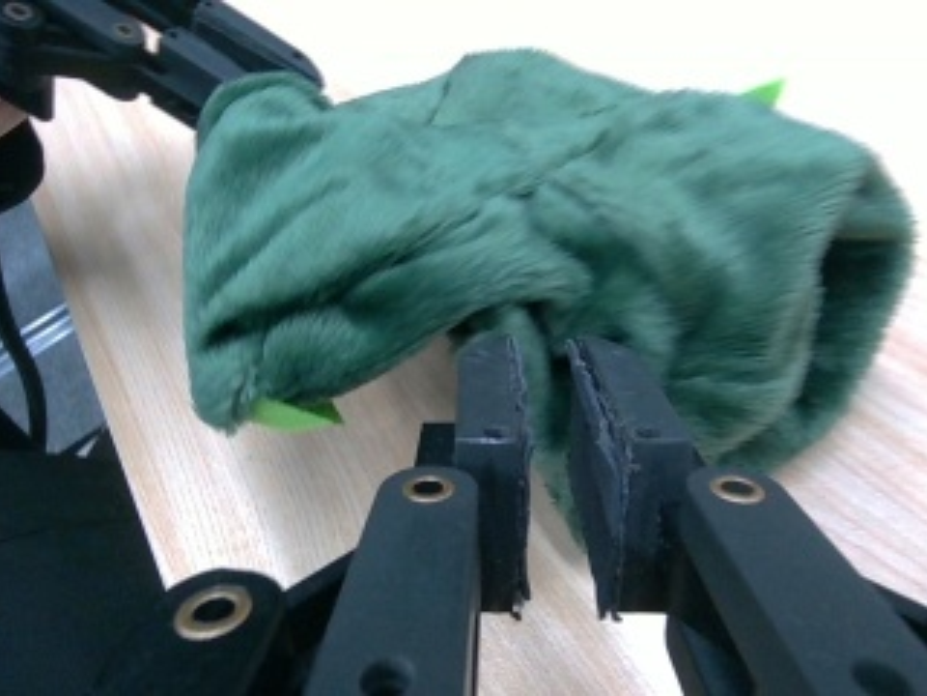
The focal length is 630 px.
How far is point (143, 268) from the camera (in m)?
0.266
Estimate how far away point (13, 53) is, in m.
0.152
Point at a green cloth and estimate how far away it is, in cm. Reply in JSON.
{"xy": [534, 201], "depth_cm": 13.7}
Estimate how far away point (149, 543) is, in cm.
18.7
